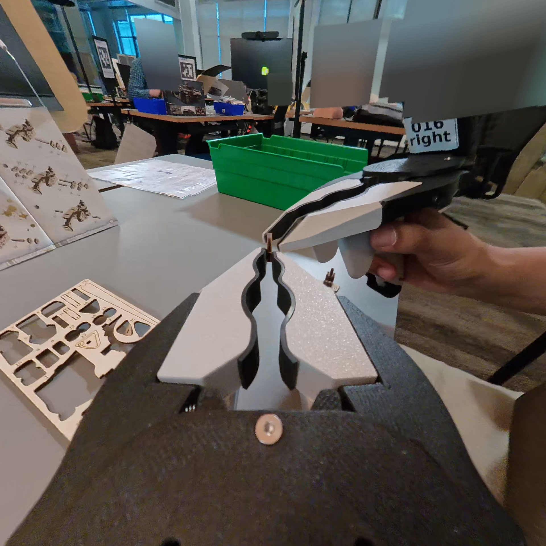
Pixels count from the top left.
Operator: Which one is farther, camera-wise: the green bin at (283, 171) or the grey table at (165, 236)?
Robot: The green bin is the farther one.
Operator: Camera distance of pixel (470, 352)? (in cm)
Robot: I'd say 108.5 cm.
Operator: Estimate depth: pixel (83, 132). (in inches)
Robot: Estimated at 176.3 in.
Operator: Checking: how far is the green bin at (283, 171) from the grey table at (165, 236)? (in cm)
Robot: Estimated: 23.2 cm.
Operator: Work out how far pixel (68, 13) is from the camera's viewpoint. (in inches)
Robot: Around 185.2 in.
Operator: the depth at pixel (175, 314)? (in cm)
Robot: About 8.5 cm.
